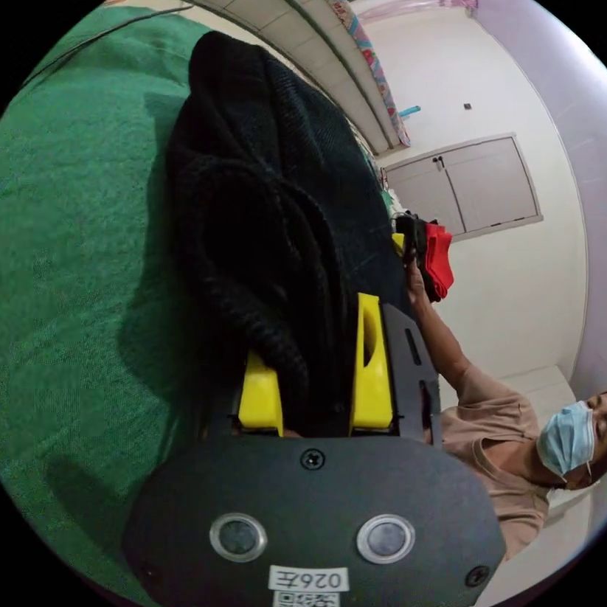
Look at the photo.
- the spot at pixel 380,426 range from camera (cm): 6.1
- sensor-to-spot at pixel 448,141 distance (cm): 188.2
- straight-line distance the spot at pixel 330,454 to the spot at pixel 445,271 (cm): 126.7
- the spot at pixel 380,426–the spot at pixel 375,484 distance (cm): 2.4
- measured depth of the spot at pixel 271,442 (cm): 5.1
- viewer distance to the spot at pixel 217,456 (cm): 4.7
- closer to camera (the spot at pixel 375,484 vs the spot at pixel 445,271): spot at pixel 375,484
